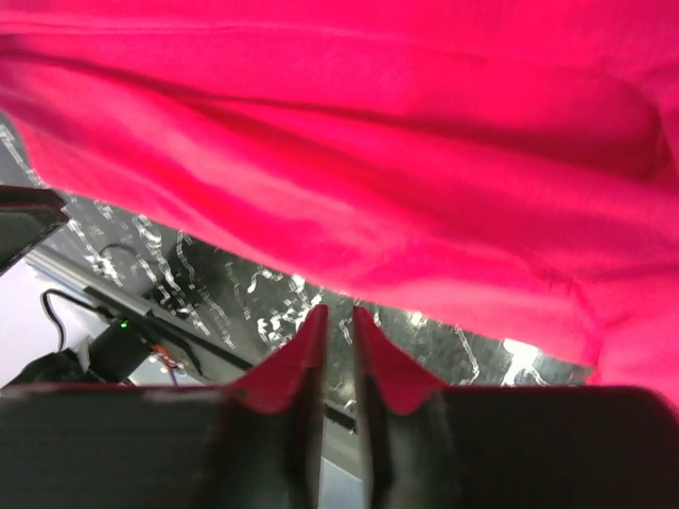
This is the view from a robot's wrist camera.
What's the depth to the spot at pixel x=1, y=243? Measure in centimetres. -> 23.2 cm
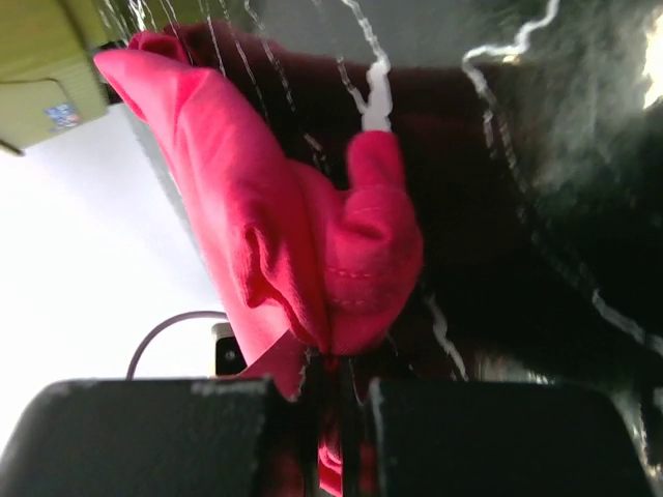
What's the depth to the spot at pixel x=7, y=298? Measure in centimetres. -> 70.4 cm
